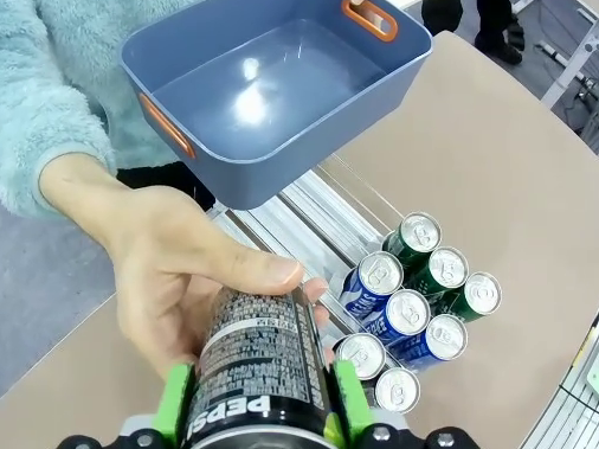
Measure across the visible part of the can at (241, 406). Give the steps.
True span ≈ 4.1 cm
Edge pixels: (187, 408), (330, 403)
Apparent span = √((330 − 187)² + (408 − 403)²) = 143 px
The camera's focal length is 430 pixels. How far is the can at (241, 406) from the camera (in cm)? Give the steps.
Depth = focal length × true span ÷ apparent span = 430 × 4.1 ÷ 143 = 12.3 cm
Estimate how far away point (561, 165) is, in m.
0.70
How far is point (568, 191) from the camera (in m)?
0.68
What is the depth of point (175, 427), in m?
0.11
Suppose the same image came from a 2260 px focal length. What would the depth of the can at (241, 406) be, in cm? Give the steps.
Depth = focal length × true span ÷ apparent span = 2260 × 4.1 ÷ 143 = 64.8 cm
